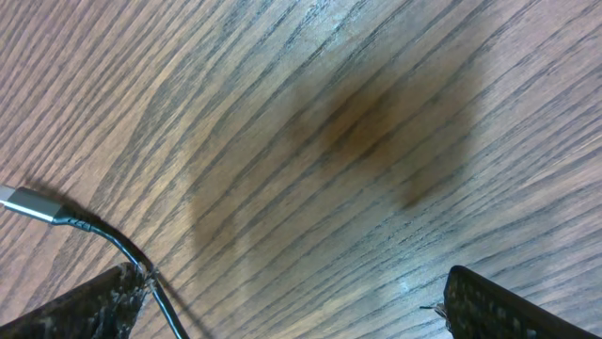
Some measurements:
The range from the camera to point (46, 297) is 0.171 m.
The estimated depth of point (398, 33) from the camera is 0.106 m.
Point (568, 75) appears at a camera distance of 0.100 m.
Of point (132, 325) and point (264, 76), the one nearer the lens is point (132, 325).
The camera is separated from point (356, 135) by 0.117 m.
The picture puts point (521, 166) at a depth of 0.110 m.
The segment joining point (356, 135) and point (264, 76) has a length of 0.042 m.
